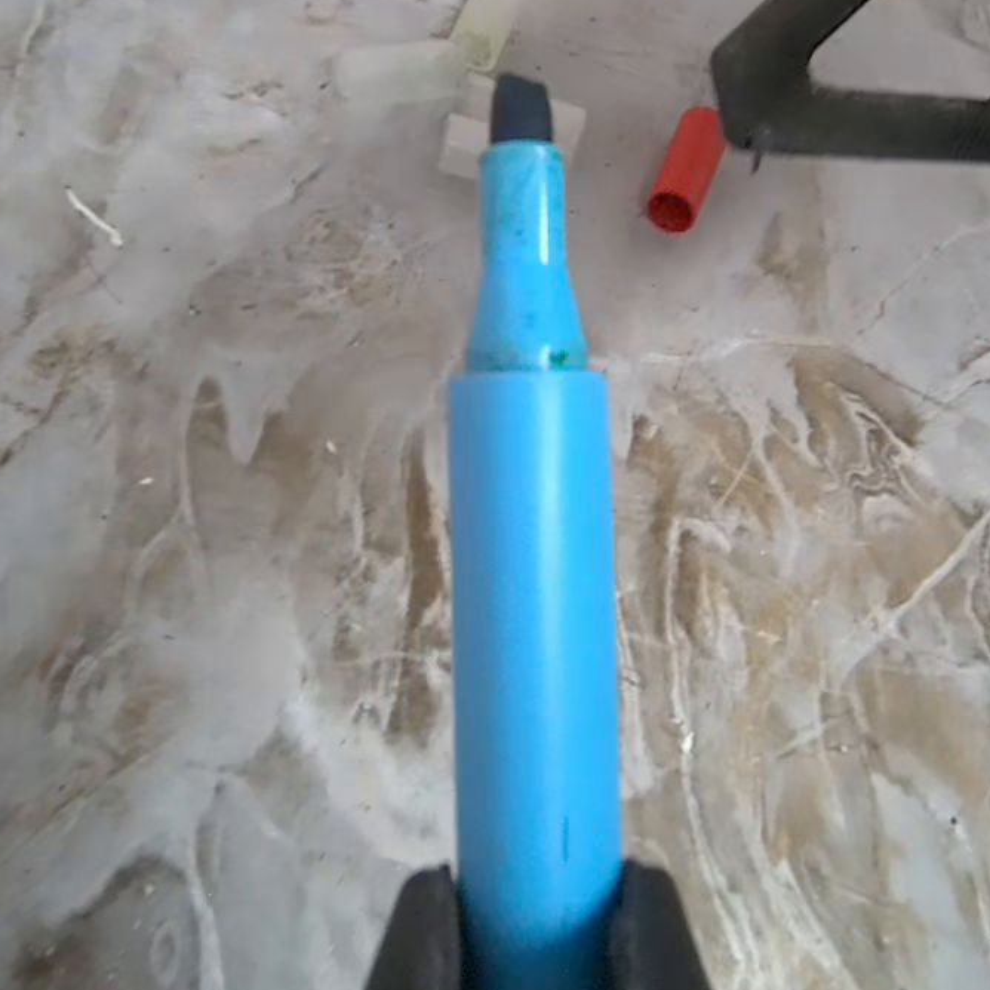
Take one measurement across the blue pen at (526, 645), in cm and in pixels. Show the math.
Real size ≈ 1.5 cm
Edge pixels: (452, 647), (615, 643)
Apparent size = √((615 − 452)² + (647 − 643)²) = 163 px
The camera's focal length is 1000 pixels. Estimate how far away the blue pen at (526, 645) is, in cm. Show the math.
Depth = focal length × real size / apparent size = 1000 × 1.5 / 163 = 9.2 cm
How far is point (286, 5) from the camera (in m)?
0.291
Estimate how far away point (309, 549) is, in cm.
22.1
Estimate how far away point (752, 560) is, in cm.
25.9
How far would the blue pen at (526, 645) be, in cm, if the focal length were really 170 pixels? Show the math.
Depth = focal length × real size / apparent size = 170 × 1.5 / 163 = 1.6 cm
